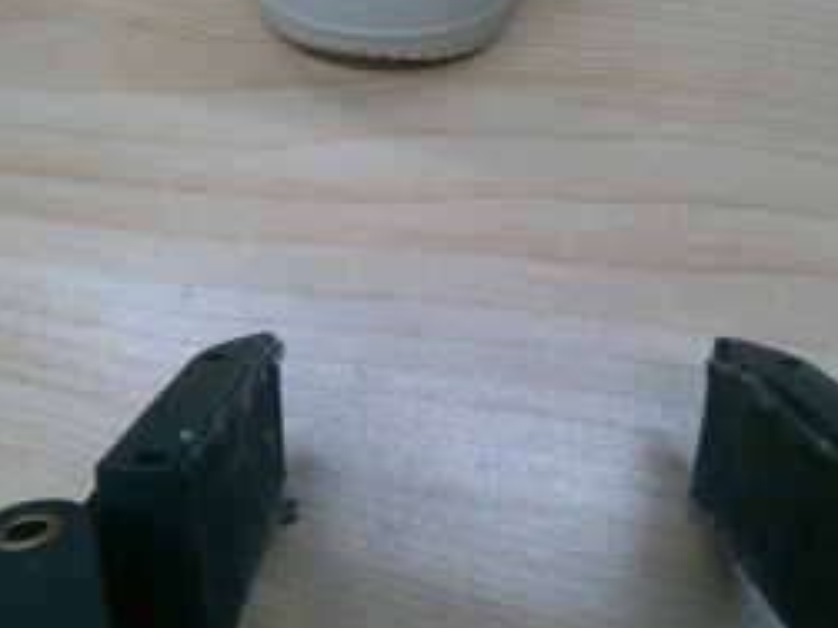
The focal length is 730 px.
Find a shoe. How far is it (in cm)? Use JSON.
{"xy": [402, 11], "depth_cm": 13.5}
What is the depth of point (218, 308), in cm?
12.1
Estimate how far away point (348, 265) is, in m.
0.125
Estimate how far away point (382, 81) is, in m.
0.148
